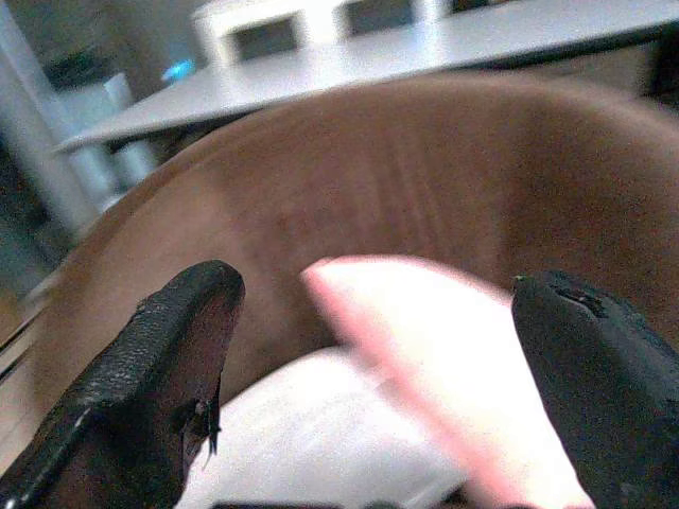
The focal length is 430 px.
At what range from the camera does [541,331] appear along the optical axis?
9.2 cm

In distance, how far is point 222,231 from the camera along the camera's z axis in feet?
1.798

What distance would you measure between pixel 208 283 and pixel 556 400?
0.240ft

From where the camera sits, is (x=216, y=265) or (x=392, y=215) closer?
(x=216, y=265)

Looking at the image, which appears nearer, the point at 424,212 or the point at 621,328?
the point at 621,328

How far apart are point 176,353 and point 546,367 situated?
0.072m

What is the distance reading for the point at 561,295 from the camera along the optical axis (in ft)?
0.271

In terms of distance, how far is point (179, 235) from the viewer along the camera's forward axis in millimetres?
523

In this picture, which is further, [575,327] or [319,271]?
[319,271]

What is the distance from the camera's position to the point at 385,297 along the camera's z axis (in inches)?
17.17

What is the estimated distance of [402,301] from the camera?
1.382ft

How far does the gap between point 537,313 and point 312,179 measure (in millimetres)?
485

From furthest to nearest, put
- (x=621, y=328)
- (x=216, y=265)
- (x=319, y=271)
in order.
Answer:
(x=319, y=271), (x=216, y=265), (x=621, y=328)

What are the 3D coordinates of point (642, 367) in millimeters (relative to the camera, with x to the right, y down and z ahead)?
(45, 17, 64)

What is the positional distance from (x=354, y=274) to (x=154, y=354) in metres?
0.417

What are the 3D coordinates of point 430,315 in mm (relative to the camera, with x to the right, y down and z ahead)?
(81, 57, 396)

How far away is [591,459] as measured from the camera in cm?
7.4

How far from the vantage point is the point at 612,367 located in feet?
0.226

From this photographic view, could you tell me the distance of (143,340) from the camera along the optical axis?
0.066 metres

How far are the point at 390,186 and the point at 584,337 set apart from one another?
1.610ft

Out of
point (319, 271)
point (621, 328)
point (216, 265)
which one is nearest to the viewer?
point (621, 328)

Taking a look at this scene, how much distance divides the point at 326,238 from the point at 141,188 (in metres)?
0.232

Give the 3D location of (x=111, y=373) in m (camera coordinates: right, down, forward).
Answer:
(-0.033, 0.017, 0.062)
